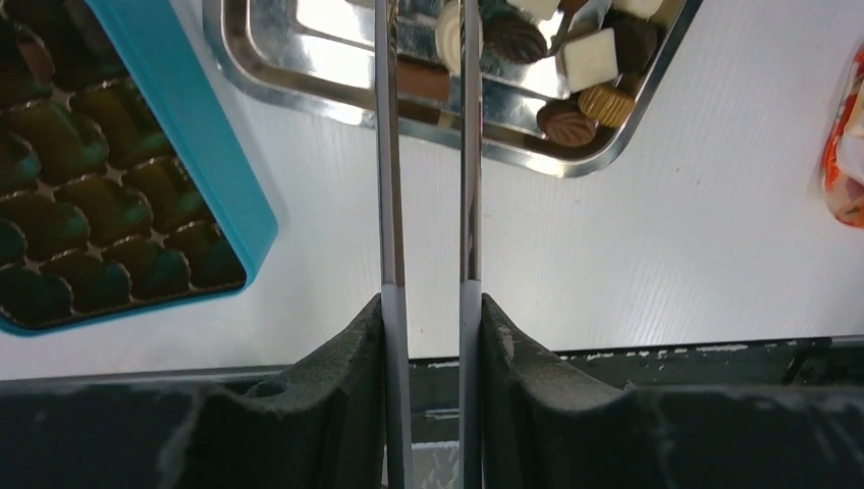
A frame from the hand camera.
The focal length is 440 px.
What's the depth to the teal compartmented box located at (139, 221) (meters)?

0.267 m.

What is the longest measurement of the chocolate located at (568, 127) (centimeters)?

3.4 cm.

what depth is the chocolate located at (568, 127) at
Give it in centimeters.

26.8 cm.

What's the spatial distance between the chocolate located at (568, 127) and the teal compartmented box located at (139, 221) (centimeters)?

26.8 cm.

